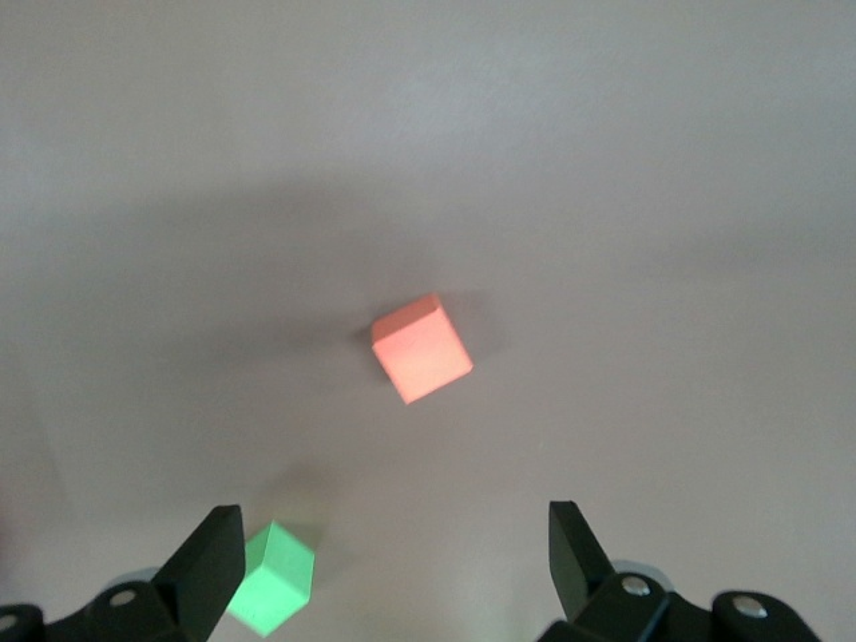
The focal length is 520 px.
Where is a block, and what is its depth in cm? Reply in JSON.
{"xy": [417, 347], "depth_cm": 41.9}
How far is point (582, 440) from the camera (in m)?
0.536
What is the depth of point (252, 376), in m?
0.472
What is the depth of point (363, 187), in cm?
43.1
